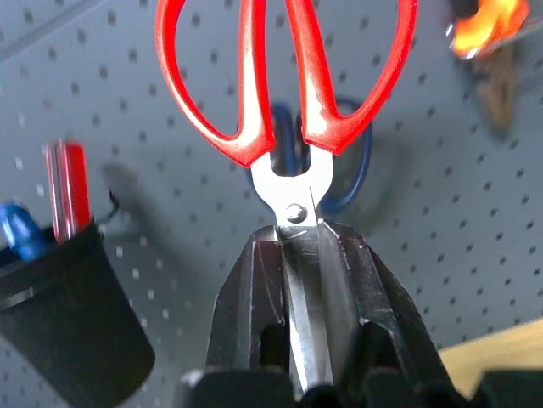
(1) What's the 3D distance the spot at pixel (x=262, y=195) to the spot at pixel (x=40, y=20) (centimeters)? Leave out the unit.
Solution: 25.1
(2) The spot at pixel (x=262, y=195) is how far from the camera (centimeters)? Leave out the unit.
Solution: 10.3
(3) Estimate the distance between the camera and the scissors at (x=319, y=104). (Unit: centimeters) Leave out the unit.
Solution: 9.7
